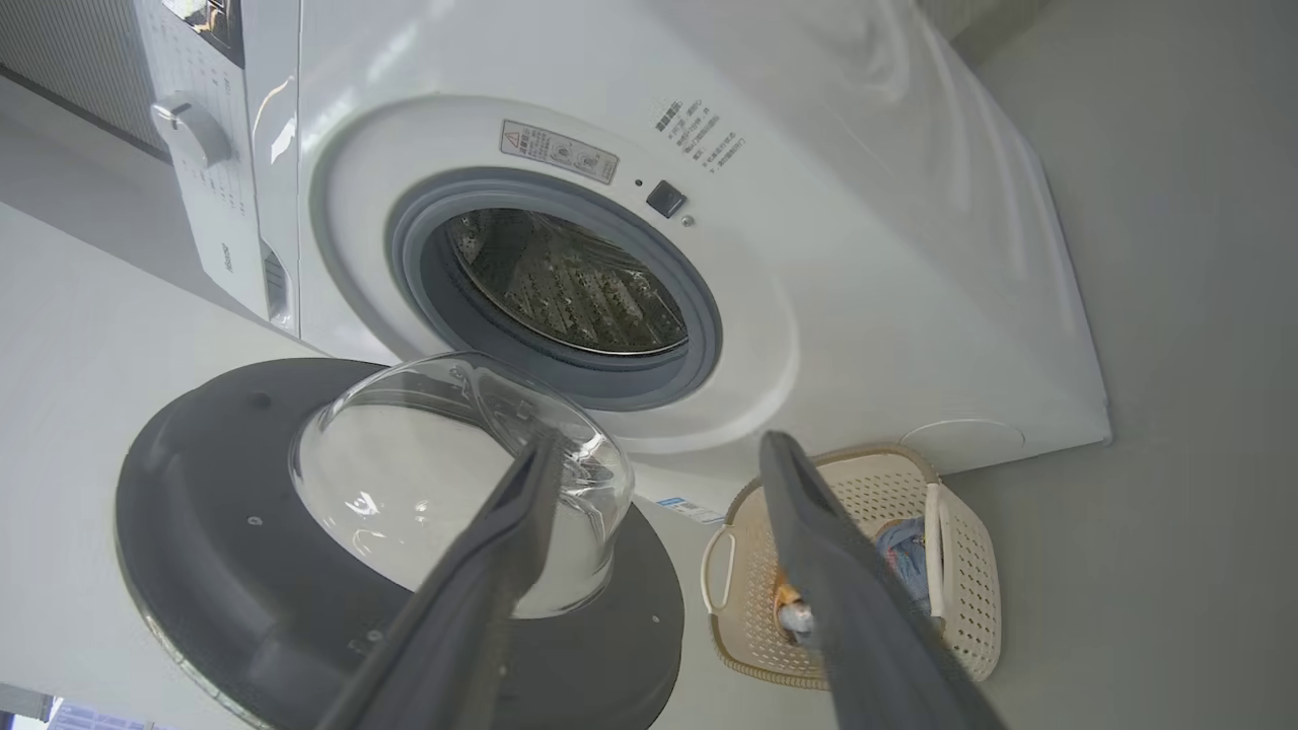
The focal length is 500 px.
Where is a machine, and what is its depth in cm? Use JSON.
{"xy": [673, 199], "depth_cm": 35.0}
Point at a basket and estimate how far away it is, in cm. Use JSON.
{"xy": [885, 485], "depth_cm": 55.7}
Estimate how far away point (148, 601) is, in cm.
25.4
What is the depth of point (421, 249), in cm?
46.7
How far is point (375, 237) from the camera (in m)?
0.465
